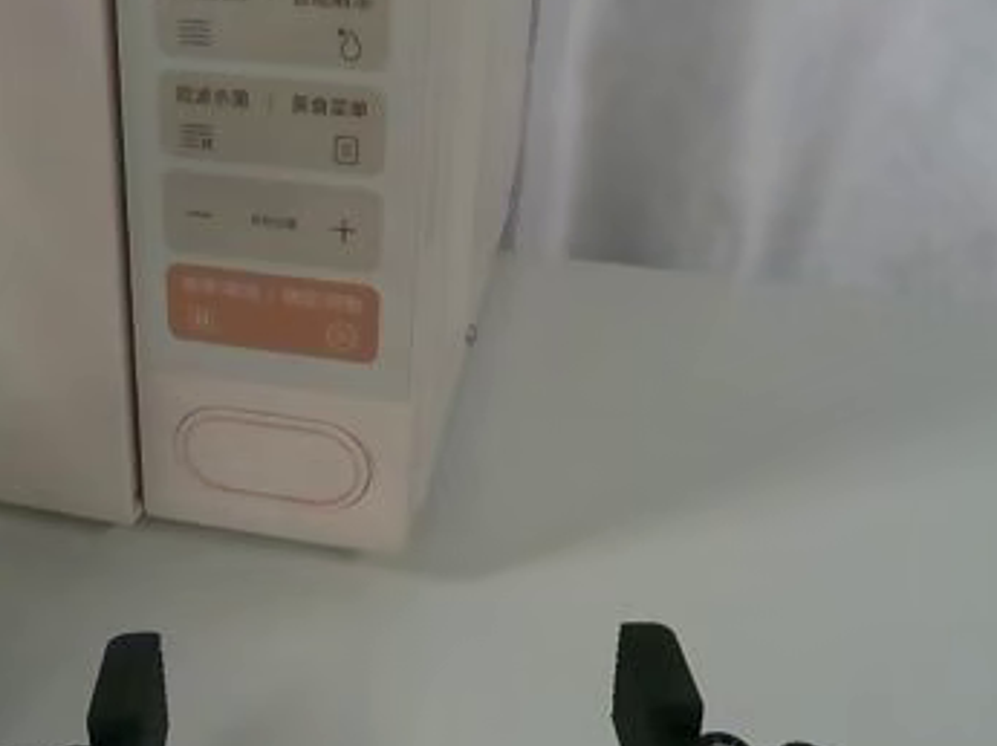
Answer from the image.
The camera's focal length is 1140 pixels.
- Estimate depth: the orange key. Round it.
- roughly 0.30 m
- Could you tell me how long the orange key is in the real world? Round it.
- roughly 0.06 m
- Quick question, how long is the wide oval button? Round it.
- roughly 0.06 m
